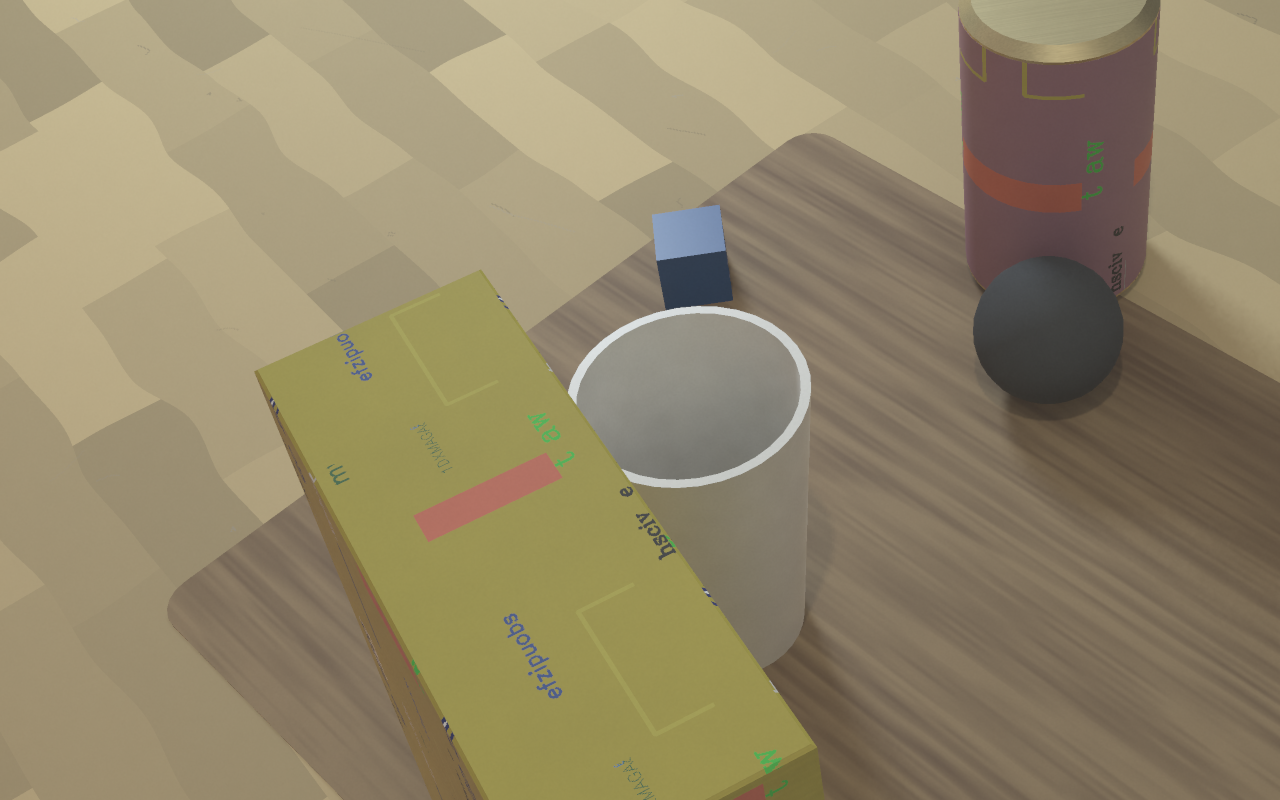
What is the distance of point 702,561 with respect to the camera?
578 millimetres

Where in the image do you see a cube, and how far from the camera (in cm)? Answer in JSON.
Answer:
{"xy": [692, 257], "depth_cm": 73.3}

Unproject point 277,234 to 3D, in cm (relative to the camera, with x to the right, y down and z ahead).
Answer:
(-15.1, -6.9, 81.7)

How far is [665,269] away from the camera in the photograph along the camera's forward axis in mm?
737

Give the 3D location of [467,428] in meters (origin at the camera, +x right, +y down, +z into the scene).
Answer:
(-0.037, 0.006, 0.422)

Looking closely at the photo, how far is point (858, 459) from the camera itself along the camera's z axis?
68.7 cm

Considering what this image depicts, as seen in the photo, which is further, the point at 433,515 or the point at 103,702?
the point at 103,702

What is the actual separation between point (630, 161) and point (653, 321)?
0.234 m

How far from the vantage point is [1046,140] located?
65.8cm

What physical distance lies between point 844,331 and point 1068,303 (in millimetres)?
100

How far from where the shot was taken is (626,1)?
0.893 m

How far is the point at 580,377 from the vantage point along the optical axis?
1.913ft

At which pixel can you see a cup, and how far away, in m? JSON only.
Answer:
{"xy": [708, 423], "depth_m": 0.624}

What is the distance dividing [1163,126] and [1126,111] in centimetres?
13.7

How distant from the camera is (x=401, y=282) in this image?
78.5 centimetres

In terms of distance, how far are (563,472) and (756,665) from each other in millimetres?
65

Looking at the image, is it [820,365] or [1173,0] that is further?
[1173,0]

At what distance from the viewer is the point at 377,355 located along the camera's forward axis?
441 millimetres

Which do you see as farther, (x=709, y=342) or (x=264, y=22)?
(x=264, y=22)
